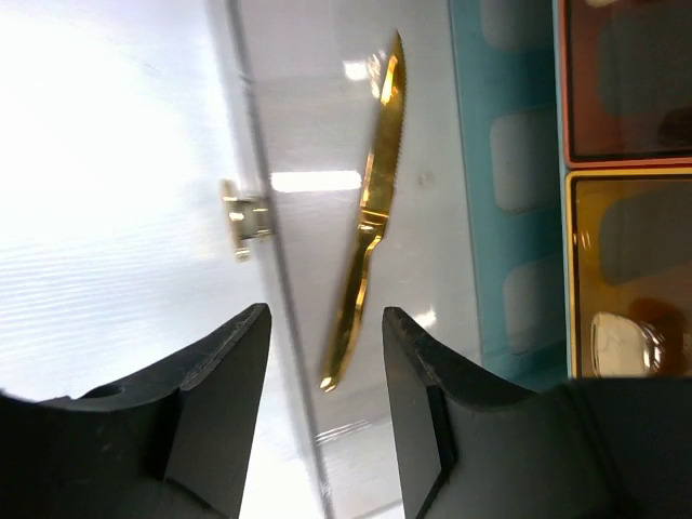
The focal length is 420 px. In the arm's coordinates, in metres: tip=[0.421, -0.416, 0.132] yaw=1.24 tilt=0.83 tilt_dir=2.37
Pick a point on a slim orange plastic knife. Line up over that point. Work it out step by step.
Slim orange plastic knife: at (373, 205)
Where the gripper would land: (259, 272)
Offset right in the picture ≈ 0.068 m
Offset up in the picture ≈ 0.036 m
Picture right, in the arm's axes = (cos(yaw), sin(yaw)) = (cos(1.24), sin(1.24)) = (0.325, 0.946)
Picture up, in the arm's axes = (-sin(yaw), cos(yaw)) = (-0.946, 0.325)
Move = offset right * picture right + offset up * picture up = 0.068 * (0.325, 0.946) + 0.036 * (-0.946, 0.325) = (-0.012, 0.076) m
Goal = tip + move = (0.421, -0.416) + (-0.012, 0.076) = (0.409, -0.340) m
Distance to move = sqrt((-0.012)^2 + 0.076^2) = 0.077 m
Lined up to begin with (within 0.02 m)? 0.077 >= 0.02, so no
